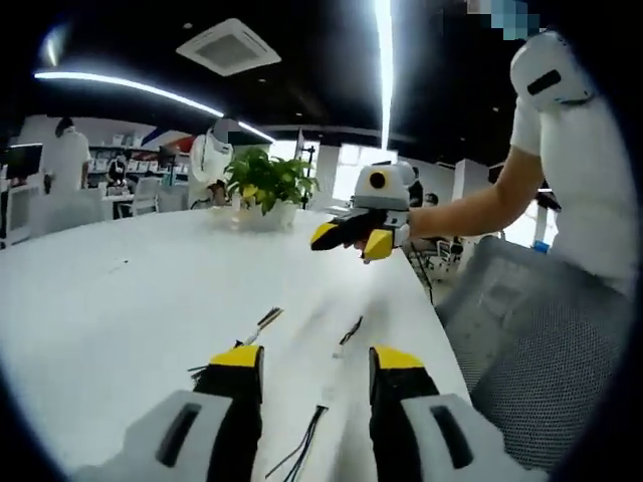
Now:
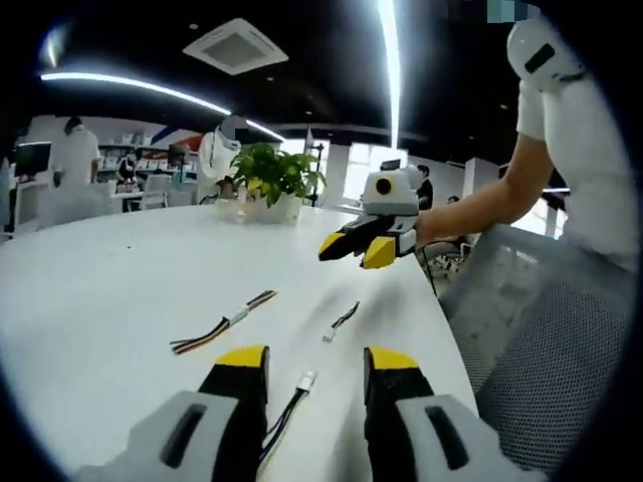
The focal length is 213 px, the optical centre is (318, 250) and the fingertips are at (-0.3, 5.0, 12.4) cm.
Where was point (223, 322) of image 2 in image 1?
[236, 345]
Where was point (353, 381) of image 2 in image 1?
[357, 384]
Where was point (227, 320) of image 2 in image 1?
[241, 343]
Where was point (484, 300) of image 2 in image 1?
[478, 310]
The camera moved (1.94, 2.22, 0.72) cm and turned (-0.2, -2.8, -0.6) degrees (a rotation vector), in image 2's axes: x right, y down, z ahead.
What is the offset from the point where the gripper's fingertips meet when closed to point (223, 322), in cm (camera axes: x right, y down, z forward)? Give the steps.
Same point in image 1: (236, 345)
Lens distortion: large, but it has little effect on this depth
Corrected for the turn = (236, 345) rotated by (0.2, 2.8, 0.6) degrees = (247, 342)
Disparity in x = 247 - 223 = 24 px
Pixels from centre = 247 - 318 = -71 px
Depth = (focal length * move right - pixels from centre * move ahead) / disparity = (213 * 1.94 - (-71) * 0.72) / 24 = (413.22 - (-51.12)) / 24 = 464.34 / 24 = 19.3 cm
Right of the camera ≈ -9.7 cm
Down from the camera ≈ 7.4 cm
Offset = (right, down, depth) - fingertips = (-9.7, 7.4, 19.3) - (-0.3, 5.0, 12.4) = (-9.4, 2.4, 6.9) cm
Between the fingers? no
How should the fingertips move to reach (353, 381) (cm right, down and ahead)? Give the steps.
Same point in image 1: (357, 384)
Lens distortion: too large to triangulate
Depth by eye ≈ 15.0 cm
Right of the camera ≈ 2.8 cm
Down from the camera ≈ 10.8 cm
Offset = (right, down, depth) - fingertips = (2.8, 10.8, 15.0) - (-0.3, 5.0, 12.4) = (3.1, 5.8, 2.6) cm
Between the fingers? no
